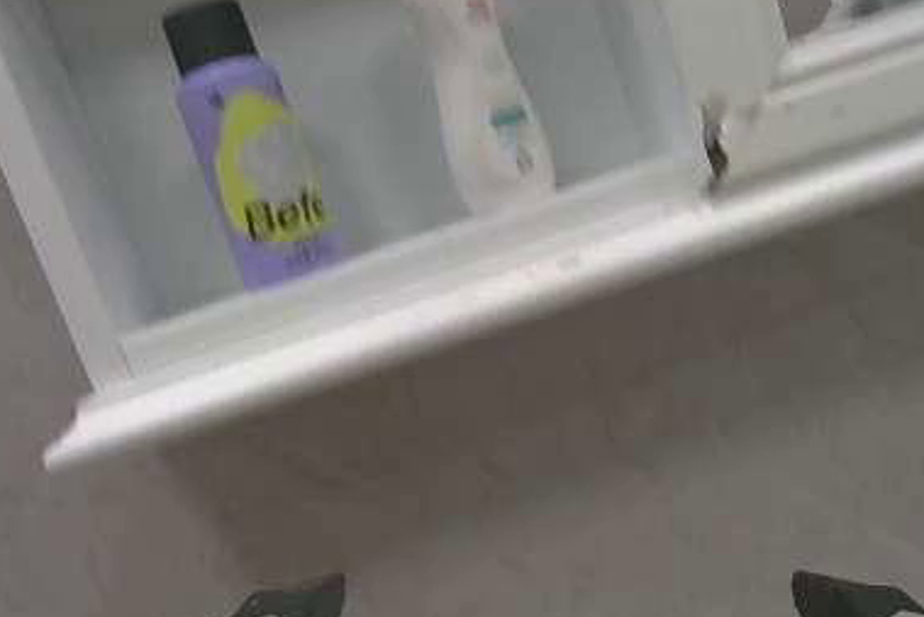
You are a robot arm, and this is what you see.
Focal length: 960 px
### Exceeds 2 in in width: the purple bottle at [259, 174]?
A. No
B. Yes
A. No

